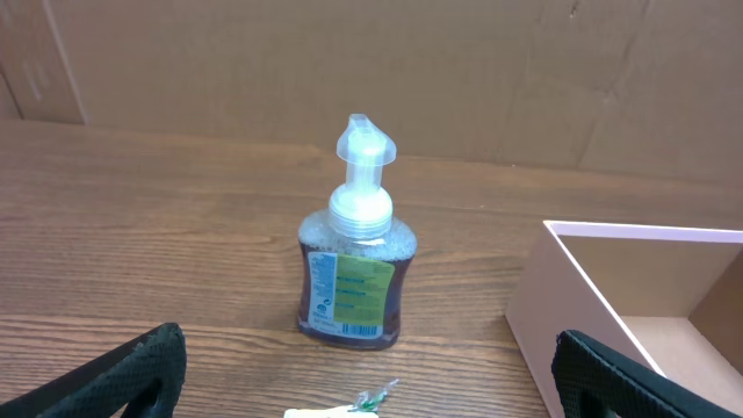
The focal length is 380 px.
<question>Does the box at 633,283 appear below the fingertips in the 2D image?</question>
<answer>no</answer>
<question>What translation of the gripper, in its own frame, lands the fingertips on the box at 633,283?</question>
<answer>9.1in to the right, 5.2in down, 7.9in forward</answer>
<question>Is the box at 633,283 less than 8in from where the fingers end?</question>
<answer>no</answer>
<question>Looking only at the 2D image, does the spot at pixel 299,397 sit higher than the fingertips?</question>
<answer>no</answer>
